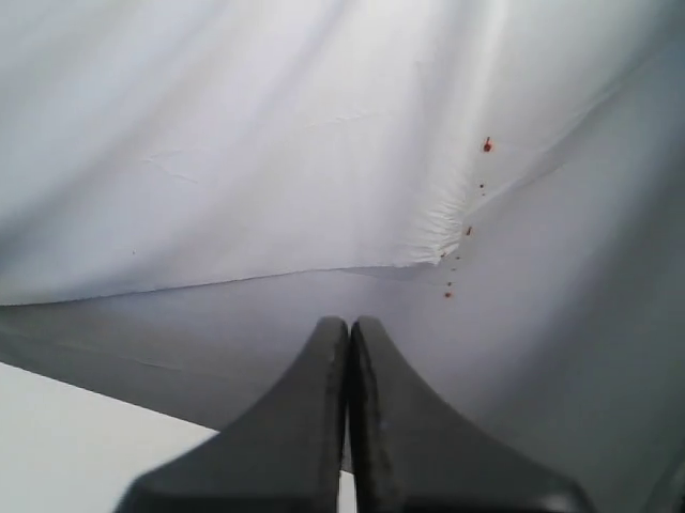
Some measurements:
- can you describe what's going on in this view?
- a pale grey-white sheet hangs across most of the view, with soft folds and a loose overlapping edge. a few small reddish-brown spots run down the right side of it. the gripper's dark fingers point up from the bottom, and there's a plain white surface at the lower left.
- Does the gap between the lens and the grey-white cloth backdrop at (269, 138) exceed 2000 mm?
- No.
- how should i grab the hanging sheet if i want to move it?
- pinch the loose edge and pull gently
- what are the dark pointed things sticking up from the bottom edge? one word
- gripper
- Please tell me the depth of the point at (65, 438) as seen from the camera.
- About 595 mm.
